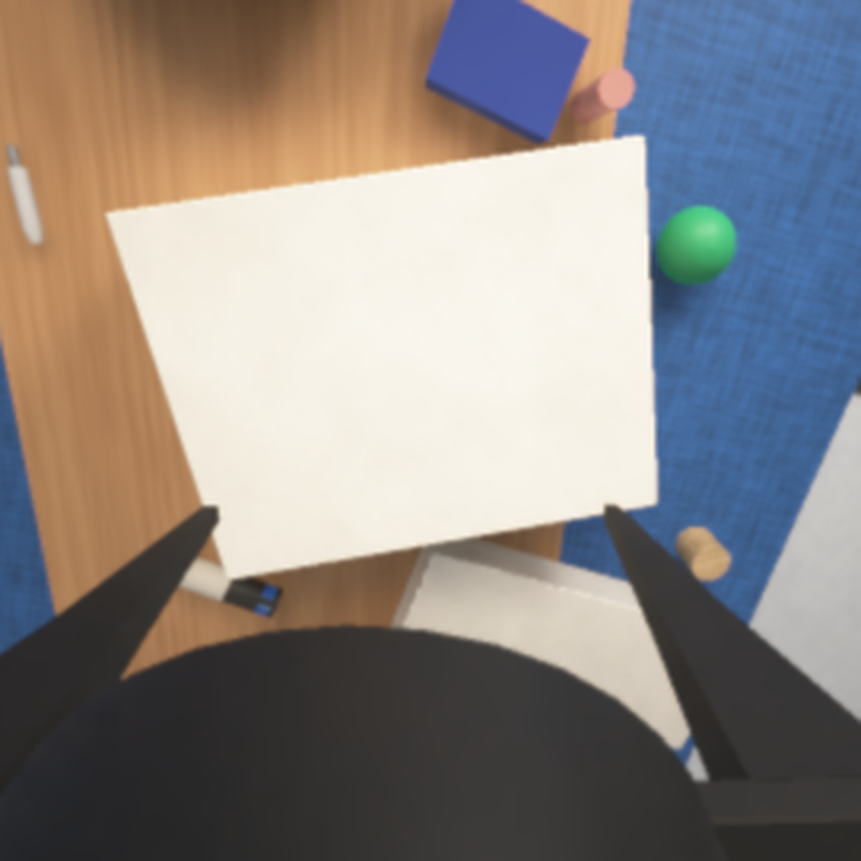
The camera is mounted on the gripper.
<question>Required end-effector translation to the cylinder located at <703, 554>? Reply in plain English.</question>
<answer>The three-part move needed to put the fingertips on the cylinder located at <703, 554> is 7.1 inches right, 6.2 inches down and 8.2 inches forward.</answer>
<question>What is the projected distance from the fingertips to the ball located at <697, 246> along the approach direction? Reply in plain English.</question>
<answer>The forward offset of the ball located at <697, 246> from the gripper's fingertips along the approach axis is 8.0 inches.</answer>
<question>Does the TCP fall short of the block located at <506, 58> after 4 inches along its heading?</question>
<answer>Yes.</answer>
